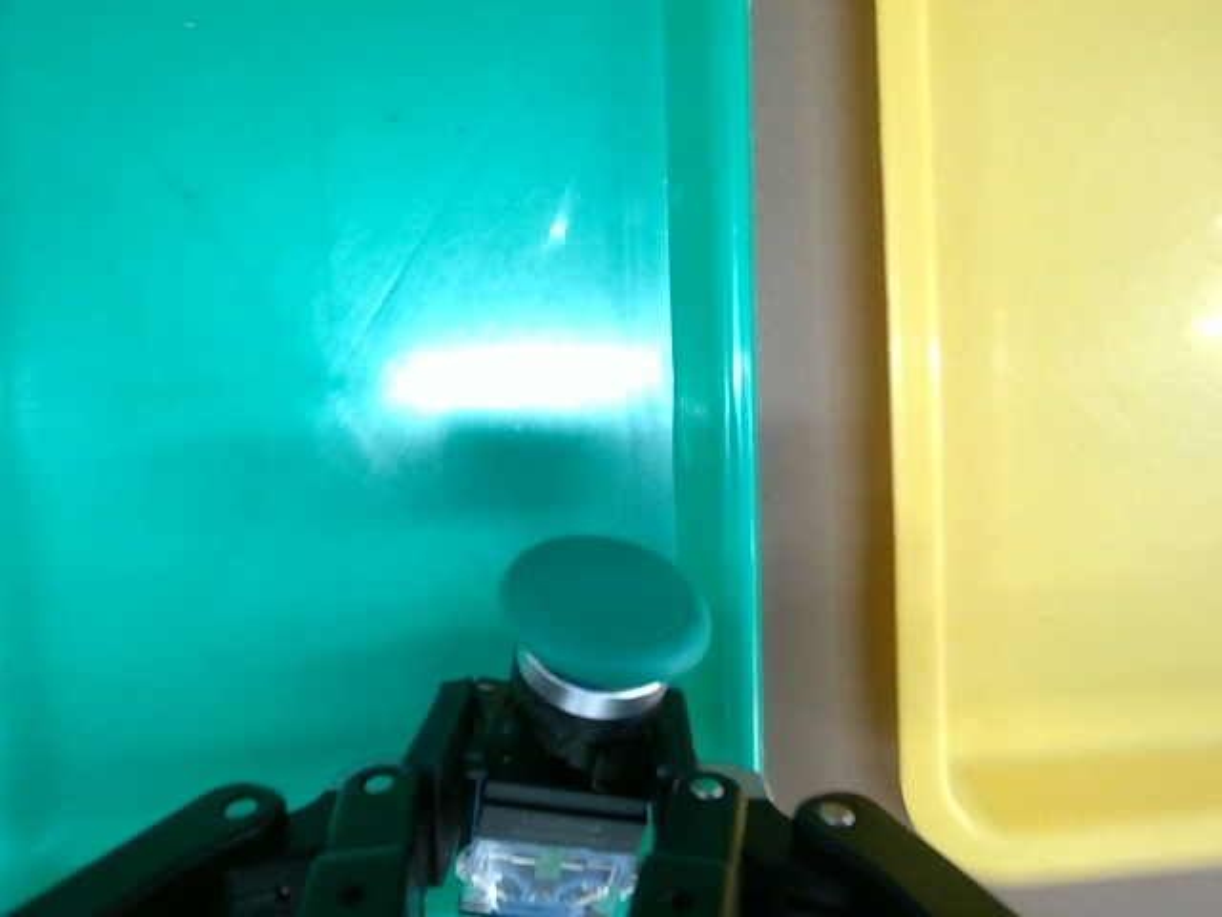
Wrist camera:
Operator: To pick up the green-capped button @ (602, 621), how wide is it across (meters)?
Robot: 0.037 m.
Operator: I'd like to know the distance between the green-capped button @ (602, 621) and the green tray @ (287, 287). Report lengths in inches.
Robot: 6.3 in.
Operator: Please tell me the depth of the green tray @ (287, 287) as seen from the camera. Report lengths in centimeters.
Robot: 22.5 cm.
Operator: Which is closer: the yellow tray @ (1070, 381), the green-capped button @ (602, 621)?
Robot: The green-capped button.
